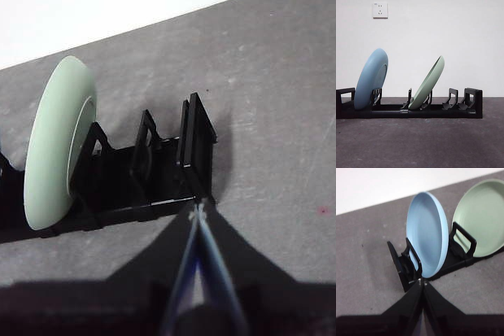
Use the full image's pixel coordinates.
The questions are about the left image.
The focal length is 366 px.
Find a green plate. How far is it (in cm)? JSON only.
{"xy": [60, 142], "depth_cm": 34.6}
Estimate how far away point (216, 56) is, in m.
0.624
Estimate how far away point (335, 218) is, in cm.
35.1
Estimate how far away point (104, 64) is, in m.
0.739
